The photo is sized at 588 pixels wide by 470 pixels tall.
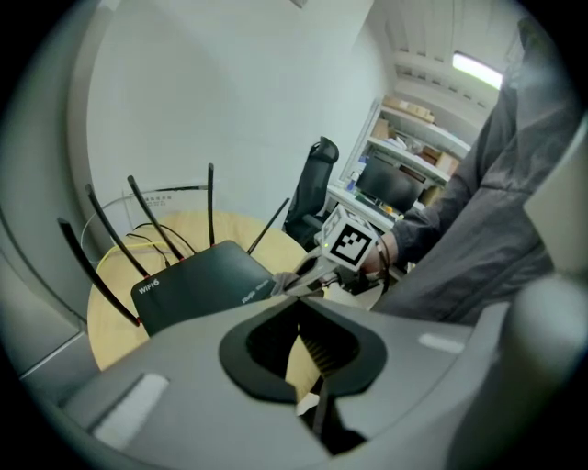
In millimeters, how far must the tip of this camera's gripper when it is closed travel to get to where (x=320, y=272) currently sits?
126

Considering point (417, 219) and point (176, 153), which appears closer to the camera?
point (417, 219)

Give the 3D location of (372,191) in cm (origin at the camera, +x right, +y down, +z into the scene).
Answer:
(81.8, -45.1, 132.6)

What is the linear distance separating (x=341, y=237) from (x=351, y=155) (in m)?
1.69

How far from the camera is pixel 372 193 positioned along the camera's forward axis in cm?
133.2

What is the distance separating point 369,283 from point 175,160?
611mm

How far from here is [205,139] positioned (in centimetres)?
34.7

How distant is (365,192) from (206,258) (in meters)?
1.55

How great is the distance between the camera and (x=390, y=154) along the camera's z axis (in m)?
1.41

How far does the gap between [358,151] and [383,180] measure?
47.9 cm

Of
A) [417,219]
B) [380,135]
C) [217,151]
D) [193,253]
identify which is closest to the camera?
[417,219]

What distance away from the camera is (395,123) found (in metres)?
1.24

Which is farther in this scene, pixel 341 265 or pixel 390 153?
pixel 390 153

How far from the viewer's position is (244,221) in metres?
0.49

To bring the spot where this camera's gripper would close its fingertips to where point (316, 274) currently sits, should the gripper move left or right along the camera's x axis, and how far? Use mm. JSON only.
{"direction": "right", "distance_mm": 29}

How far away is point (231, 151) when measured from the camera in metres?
0.43

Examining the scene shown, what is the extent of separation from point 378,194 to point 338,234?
143.8cm

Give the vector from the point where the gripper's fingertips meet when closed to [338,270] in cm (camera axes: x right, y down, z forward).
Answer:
(6.2, 0.6, 10.4)

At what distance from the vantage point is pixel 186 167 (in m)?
0.35

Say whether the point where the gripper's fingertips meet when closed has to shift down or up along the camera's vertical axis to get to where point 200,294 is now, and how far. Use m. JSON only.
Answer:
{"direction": "down", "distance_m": 0.052}

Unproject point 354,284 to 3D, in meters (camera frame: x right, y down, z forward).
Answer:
(0.102, 0.088, 0.223)

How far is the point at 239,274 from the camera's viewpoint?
0.27 m

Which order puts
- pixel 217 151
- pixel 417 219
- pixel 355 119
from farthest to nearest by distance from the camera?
pixel 355 119 > pixel 217 151 > pixel 417 219

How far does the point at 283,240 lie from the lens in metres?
0.47

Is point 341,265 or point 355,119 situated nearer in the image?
point 341,265

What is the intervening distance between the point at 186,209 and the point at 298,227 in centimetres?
75.9

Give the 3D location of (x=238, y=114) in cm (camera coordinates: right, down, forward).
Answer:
(-19.3, -40.7, 36.4)
